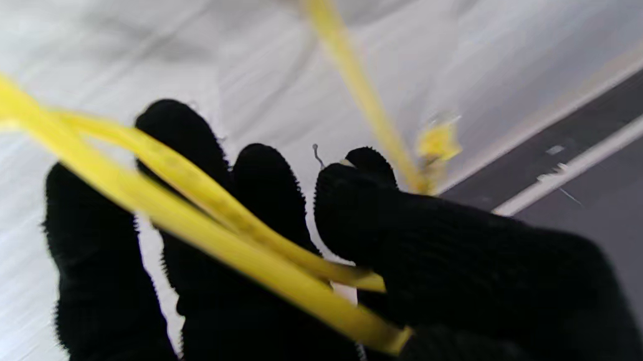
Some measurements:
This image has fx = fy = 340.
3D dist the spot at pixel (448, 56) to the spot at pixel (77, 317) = 8 in
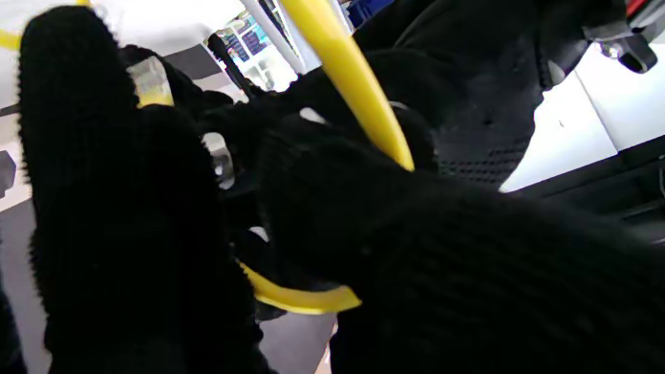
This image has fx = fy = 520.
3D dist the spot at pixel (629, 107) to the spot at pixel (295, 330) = 143 in
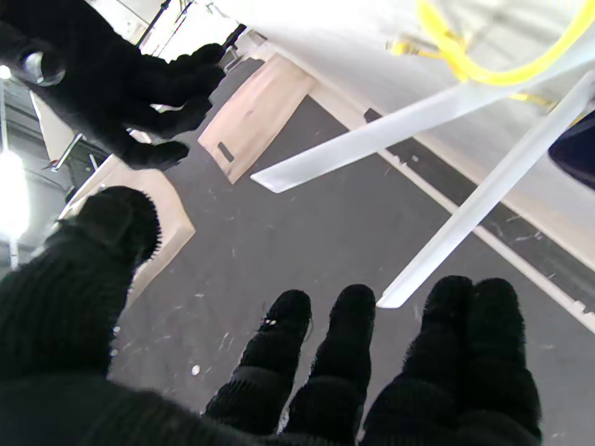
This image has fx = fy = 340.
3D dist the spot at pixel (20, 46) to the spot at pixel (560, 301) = 24 in
